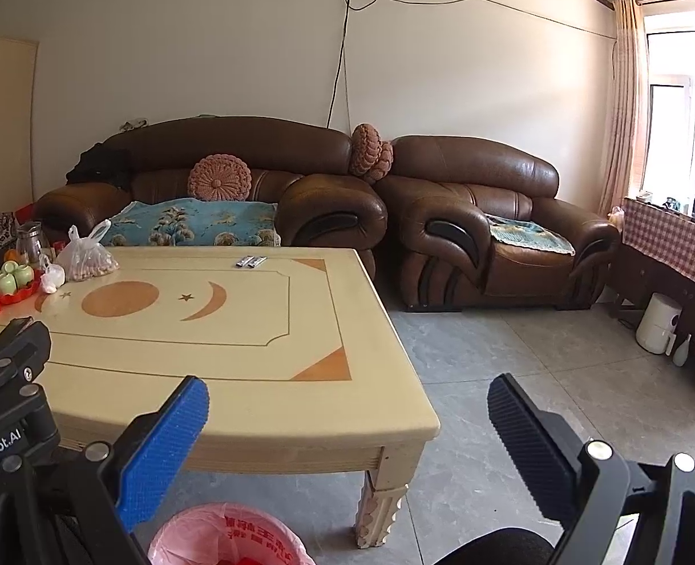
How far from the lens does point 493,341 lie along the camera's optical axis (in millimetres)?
1556

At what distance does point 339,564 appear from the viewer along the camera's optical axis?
0.60 metres

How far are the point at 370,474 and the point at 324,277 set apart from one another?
53.3cm

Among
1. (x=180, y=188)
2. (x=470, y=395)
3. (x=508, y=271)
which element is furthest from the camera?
(x=180, y=188)

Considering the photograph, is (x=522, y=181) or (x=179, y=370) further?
(x=522, y=181)

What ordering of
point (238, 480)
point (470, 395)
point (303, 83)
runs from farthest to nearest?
point (303, 83) → point (470, 395) → point (238, 480)

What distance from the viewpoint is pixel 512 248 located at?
162.1cm

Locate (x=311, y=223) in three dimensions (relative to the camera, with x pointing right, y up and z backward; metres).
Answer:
(-0.157, 0.256, -1.505)

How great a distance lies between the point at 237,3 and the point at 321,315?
229.4 cm

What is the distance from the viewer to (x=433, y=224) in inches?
62.14

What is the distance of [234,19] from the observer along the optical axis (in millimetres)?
1772

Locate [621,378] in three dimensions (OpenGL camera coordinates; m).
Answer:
(1.319, -0.464, -1.264)

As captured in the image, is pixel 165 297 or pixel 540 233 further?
pixel 540 233

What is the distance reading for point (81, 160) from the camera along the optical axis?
158.7 centimetres

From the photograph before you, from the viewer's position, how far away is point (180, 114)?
1978 mm

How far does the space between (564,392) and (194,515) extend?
1373mm

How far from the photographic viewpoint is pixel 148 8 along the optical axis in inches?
63.59

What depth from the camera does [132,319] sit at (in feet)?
2.12

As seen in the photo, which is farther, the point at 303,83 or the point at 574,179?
the point at 574,179

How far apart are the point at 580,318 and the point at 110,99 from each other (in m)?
3.50

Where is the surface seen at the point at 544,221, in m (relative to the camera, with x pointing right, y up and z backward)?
(1.310, 0.405, -2.043)

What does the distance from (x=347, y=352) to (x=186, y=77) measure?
223.6 centimetres

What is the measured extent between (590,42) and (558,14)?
0.42m
